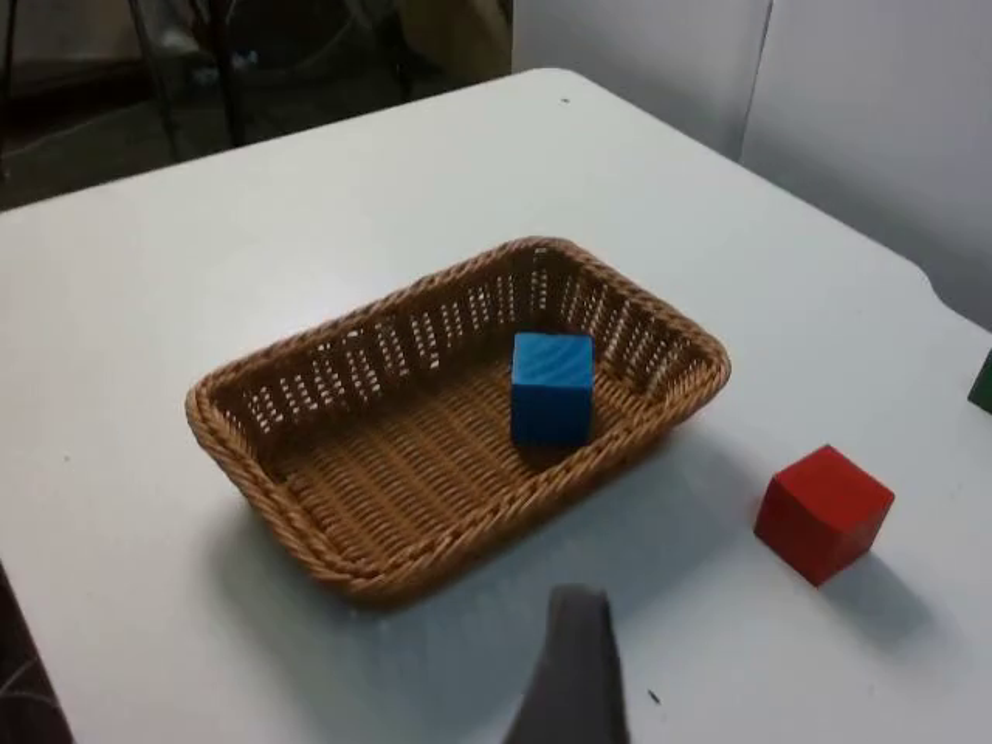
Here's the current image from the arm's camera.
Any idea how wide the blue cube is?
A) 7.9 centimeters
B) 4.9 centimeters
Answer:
B) 4.9 centimeters
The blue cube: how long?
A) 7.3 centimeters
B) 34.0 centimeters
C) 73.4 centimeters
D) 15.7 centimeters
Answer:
A) 7.3 centimeters
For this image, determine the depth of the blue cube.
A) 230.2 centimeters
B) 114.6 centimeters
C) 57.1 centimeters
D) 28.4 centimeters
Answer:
C) 57.1 centimeters
